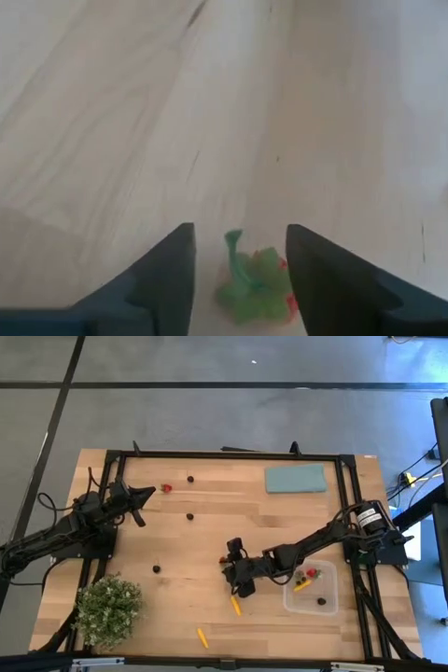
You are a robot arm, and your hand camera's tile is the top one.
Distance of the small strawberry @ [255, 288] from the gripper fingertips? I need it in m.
0.018

